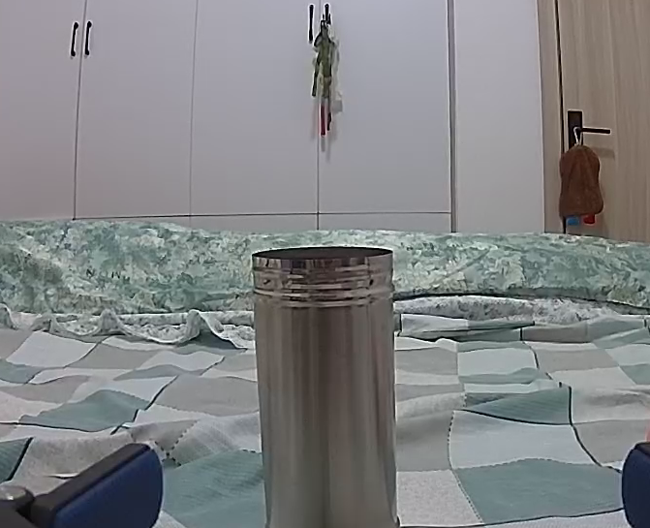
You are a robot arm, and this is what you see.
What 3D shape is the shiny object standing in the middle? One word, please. Cylinder
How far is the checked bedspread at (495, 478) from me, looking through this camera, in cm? ~43cm
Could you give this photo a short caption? Metal container on a bed
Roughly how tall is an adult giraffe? About 5 metres
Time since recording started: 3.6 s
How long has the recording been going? 3.6 seconds
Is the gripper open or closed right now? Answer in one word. Open
